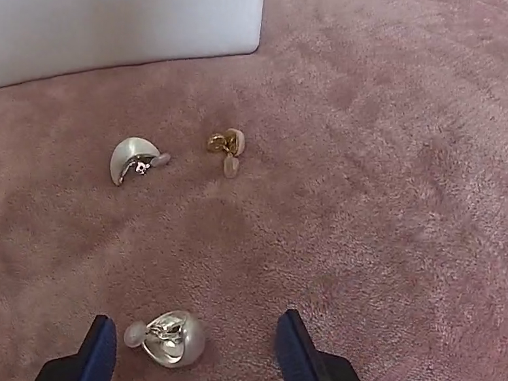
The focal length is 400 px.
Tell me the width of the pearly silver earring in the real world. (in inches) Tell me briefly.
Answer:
It's about 0.8 inches across.
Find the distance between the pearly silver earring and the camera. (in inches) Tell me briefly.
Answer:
It's roughly 4.9 inches from the lens.
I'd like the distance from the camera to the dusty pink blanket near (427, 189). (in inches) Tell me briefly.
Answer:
The camera is 6.1 inches from the dusty pink blanket.
